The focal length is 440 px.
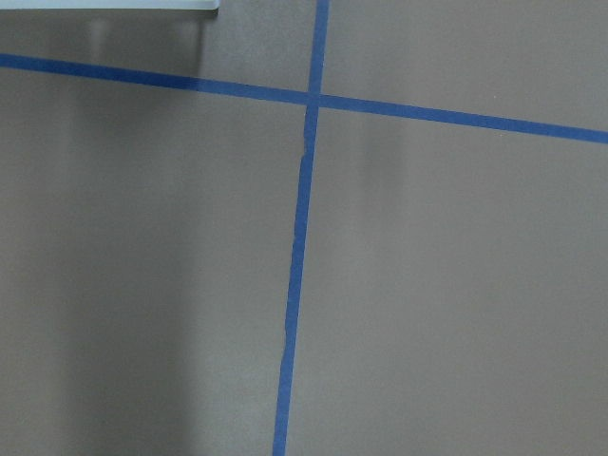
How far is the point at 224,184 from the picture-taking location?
0.336 meters

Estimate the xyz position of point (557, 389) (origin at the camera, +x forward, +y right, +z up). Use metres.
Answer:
(0.369, 0.213, -0.137)

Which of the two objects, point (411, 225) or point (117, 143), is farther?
point (411, 225)

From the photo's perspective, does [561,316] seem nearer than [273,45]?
No

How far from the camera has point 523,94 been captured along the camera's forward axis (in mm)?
363

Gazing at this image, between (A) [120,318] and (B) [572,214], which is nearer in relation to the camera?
(A) [120,318]

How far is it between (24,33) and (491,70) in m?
0.360

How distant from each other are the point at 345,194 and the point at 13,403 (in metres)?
0.291

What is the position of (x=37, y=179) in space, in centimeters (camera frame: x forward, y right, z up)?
(32.0, -19.5, 3.5)

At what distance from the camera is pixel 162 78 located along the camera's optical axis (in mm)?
330

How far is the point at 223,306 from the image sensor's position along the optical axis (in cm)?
33.6

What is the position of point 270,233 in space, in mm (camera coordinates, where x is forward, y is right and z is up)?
(340, -27, -5)

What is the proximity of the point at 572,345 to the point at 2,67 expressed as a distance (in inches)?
19.61

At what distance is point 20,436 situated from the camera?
1.050 ft

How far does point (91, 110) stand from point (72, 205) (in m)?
0.072

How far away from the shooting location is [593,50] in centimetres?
37.1

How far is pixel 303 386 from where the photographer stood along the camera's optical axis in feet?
1.128

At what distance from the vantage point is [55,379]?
1.058ft

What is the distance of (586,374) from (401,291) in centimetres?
18.0

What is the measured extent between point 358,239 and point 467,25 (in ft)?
0.646

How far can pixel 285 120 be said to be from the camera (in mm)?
341
